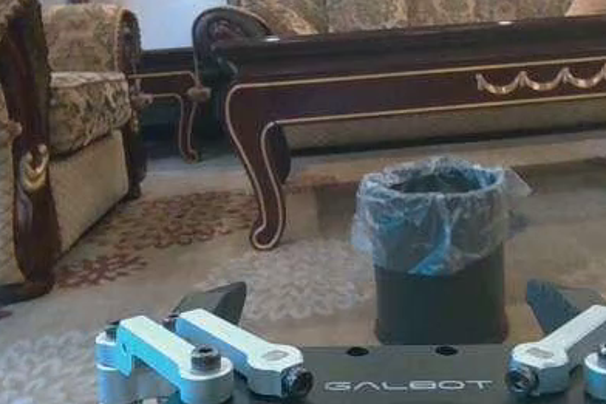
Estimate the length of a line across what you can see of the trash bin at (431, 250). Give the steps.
Physical size ≈ 23.0 cm
Endpoints: (355, 248), (503, 253)
Apparent size = √((503 − 355)² + (253 − 248)²) = 148 px
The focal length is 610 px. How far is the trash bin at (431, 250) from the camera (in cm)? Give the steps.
Depth = focal length × physical size ÷ apparent size = 610 × 23.0 ÷ 148 = 94.8 cm
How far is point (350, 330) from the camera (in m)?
1.057
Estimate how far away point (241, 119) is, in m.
1.452
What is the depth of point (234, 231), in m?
1.685
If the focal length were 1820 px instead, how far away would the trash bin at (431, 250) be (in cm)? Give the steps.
Depth = focal length × physical size ÷ apparent size = 1820 × 23.0 ÷ 148 = 282.8 cm
